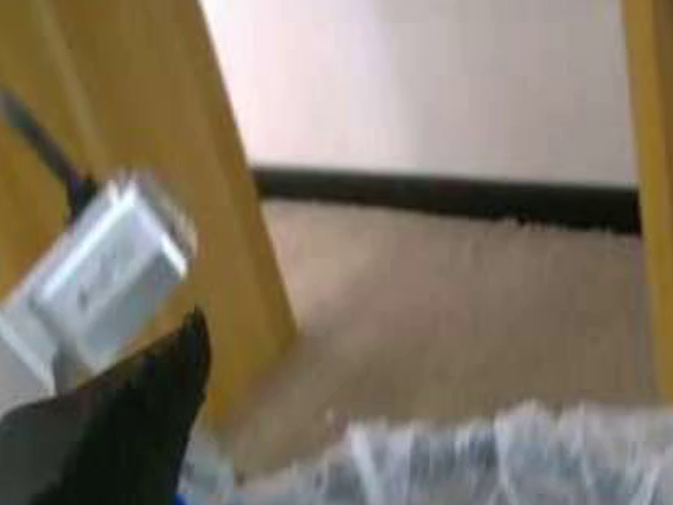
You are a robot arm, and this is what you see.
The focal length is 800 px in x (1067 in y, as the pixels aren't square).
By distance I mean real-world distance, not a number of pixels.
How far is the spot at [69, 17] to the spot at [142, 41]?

Roughly 0.085 m in a straight line.

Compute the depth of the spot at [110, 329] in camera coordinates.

0.236 m, roughly.

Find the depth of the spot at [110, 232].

It's roughly 0.230 m from the lens.

